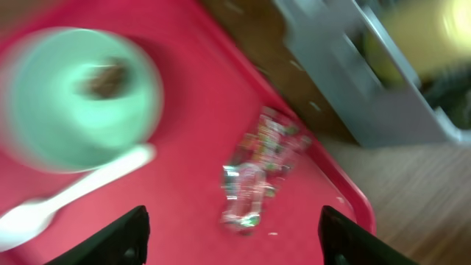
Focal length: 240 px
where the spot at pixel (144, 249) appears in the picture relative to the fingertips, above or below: below
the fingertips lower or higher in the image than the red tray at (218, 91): lower
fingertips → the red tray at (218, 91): 7 in
